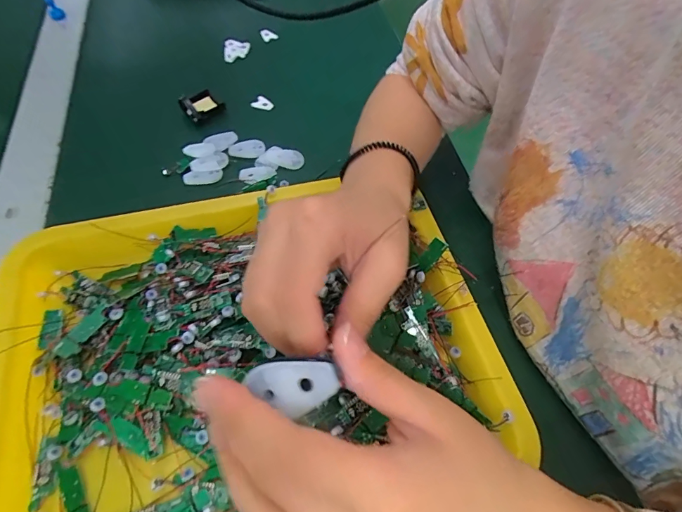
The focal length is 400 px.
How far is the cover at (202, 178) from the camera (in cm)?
38.9
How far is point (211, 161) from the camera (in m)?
0.389
